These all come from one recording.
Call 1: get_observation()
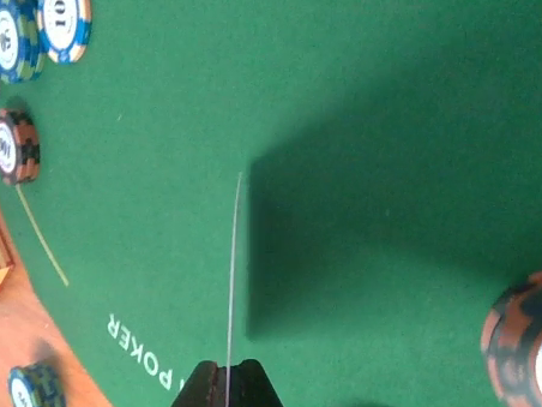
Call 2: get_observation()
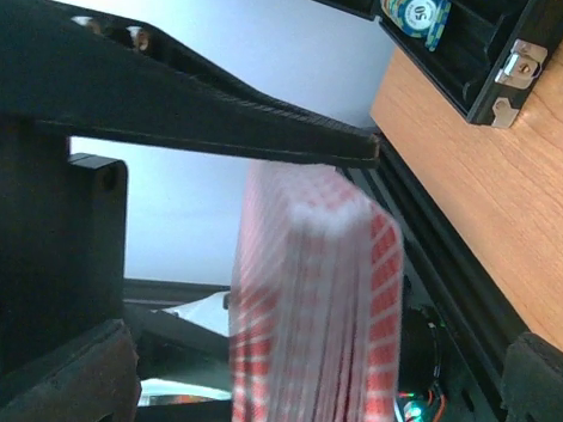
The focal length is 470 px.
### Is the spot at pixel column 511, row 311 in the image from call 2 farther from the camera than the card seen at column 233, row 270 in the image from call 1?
Yes

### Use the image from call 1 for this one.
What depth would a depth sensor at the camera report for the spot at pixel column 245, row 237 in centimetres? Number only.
15.3

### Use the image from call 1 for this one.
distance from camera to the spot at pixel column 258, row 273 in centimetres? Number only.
15.1

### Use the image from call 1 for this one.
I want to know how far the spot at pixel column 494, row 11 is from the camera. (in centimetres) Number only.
10.0

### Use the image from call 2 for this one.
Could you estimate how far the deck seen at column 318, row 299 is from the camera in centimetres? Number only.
6.5

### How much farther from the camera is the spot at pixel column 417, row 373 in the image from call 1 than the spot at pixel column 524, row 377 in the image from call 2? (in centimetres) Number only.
3.9

